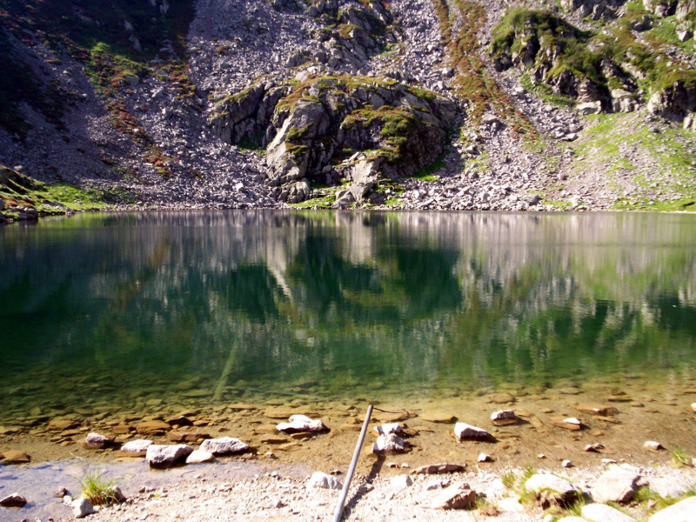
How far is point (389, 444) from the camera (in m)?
5.746
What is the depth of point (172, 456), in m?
5.715
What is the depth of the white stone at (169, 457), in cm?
578.4
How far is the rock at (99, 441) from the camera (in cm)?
628.2
